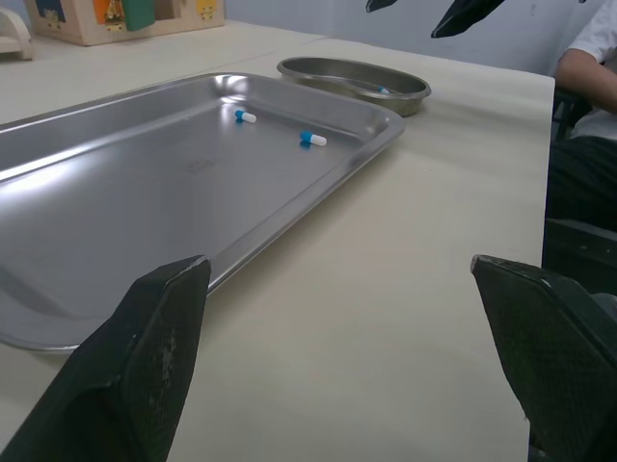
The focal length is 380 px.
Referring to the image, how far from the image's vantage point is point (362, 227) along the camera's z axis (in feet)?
0.73

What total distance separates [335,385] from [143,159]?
21.3cm

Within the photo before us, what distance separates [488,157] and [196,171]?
0.787 ft

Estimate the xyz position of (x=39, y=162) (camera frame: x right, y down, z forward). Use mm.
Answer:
(-183, -47, 251)

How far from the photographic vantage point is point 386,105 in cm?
36.8

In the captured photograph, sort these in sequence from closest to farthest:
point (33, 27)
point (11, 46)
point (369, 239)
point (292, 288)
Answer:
point (292, 288) < point (369, 239) < point (11, 46) < point (33, 27)

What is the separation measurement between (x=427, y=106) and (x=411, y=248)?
0.28 metres

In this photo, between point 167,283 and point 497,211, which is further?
point 497,211

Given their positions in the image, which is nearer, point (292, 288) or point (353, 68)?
point (292, 288)

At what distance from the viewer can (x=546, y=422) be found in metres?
0.07

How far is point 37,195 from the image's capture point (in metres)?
0.22

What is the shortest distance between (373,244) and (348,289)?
1.54 inches

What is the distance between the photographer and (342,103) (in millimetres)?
337

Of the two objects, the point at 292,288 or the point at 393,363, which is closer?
the point at 393,363

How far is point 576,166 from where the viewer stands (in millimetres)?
911

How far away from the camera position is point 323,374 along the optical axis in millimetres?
141

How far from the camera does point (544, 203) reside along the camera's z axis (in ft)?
0.87

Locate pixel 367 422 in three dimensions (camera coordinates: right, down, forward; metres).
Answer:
(0.019, 0.064, 0.127)

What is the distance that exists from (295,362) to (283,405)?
0.72 inches

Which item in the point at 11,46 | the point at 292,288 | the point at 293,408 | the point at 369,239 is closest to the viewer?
the point at 293,408

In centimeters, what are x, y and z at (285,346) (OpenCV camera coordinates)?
(-1.0, 4.5, 15.0)

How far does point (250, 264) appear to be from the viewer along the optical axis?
7.35 inches
